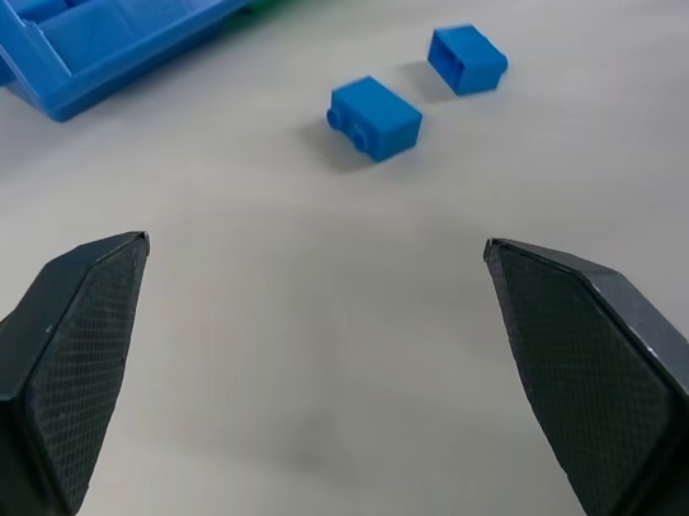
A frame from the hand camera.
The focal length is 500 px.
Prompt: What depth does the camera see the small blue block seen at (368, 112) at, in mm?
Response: 191 mm

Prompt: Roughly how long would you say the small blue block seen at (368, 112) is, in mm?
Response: 38 mm

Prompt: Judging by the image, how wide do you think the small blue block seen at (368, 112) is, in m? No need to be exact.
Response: 0.03 m

